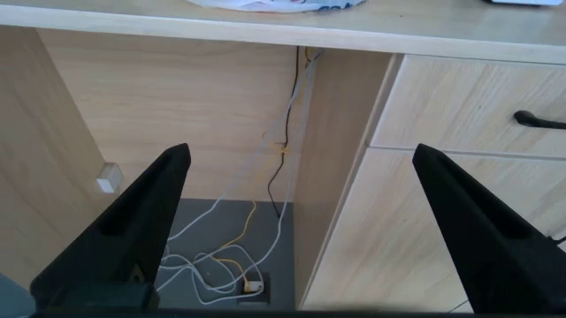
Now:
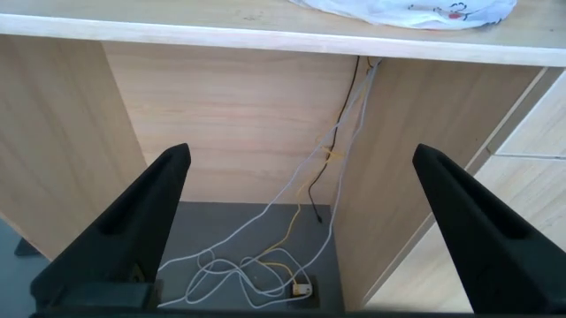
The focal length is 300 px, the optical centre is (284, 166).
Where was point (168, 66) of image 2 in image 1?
[108, 58]
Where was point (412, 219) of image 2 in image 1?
[329, 215]
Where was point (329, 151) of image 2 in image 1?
[283, 147]
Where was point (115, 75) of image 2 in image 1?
[55, 66]
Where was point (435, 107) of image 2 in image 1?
[344, 99]
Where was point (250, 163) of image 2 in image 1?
[206, 159]
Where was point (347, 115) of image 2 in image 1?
[295, 110]
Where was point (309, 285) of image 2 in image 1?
[261, 282]
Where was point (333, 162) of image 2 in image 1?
[288, 158]
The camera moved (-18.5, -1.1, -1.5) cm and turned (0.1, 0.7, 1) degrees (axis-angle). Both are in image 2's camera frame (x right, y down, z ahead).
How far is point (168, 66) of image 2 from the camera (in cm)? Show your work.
Match in image 1: (108, 58)
Lens distortion: small
Without the rotation = (108, 58) rotated by (-0.1, -0.7, -1) degrees = (101, 61)
Shift in x = 101 - 168 = -67 px
Pixels from centre = 101 - 284 = -183 px
Depth = (focal length * move right - pixels from centre * move ahead) / shift = (300 * (-18.5) - (-183) * (-1.5)) / (-67) = (-5550 - 274.5) / (-67) = -5824.5 / (-67) = 86.9 cm
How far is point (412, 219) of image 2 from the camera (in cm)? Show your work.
Match in image 1: (329, 215)
Lens distortion: small
Without the rotation = (329, 215) rotated by (-0.1, -0.7, -1) degrees = (326, 215)
Shift in x = 326 - 412 = -86 px
Pixels from centre = 326 - 284 = 42 px
Depth = (focal length * move right - pixels from centre * move ahead) / shift = (300 * (-18.5) - 42 * (-1.5)) / (-86) = (-5550 - (-63)) / (-86) = -5487 / (-86) = 63.8 cm
